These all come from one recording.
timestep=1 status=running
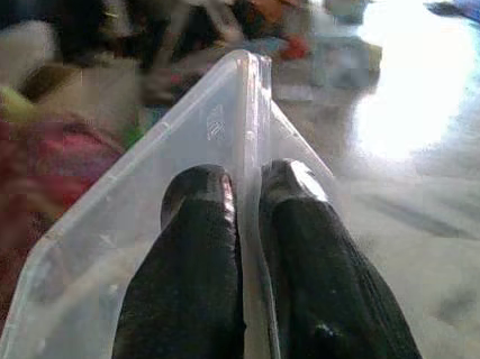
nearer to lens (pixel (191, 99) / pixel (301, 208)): Pixel (301, 208)
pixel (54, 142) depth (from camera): 77.2 cm
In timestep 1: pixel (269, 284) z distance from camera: 8.0 cm
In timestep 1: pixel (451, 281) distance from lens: 112.4 cm
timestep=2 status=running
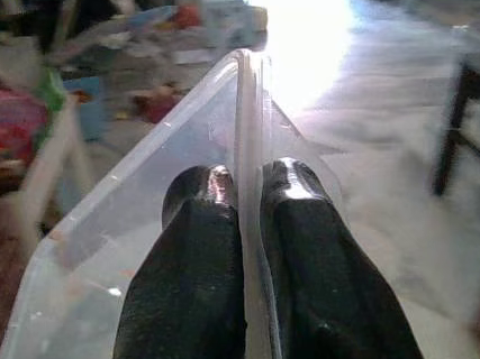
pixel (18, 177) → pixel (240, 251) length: 82.2 cm
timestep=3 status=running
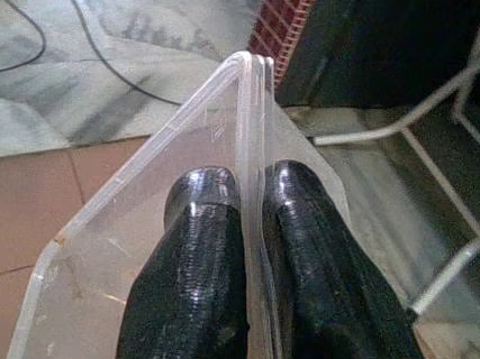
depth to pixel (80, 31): 122.5 cm
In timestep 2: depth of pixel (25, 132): 88.5 cm
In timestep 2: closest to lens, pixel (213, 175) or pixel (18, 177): Pixel (213, 175)
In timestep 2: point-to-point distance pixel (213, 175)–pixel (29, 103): 94.6 cm
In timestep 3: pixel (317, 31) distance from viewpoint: 105.6 cm
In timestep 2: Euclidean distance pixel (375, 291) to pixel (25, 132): 94.1 cm
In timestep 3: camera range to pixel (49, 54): 113.5 cm
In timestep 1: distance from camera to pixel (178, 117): 13.6 cm
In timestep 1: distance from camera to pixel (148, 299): 6.1 cm
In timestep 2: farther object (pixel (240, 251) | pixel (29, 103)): Pixel (29, 103)
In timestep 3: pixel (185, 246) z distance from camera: 6.8 cm
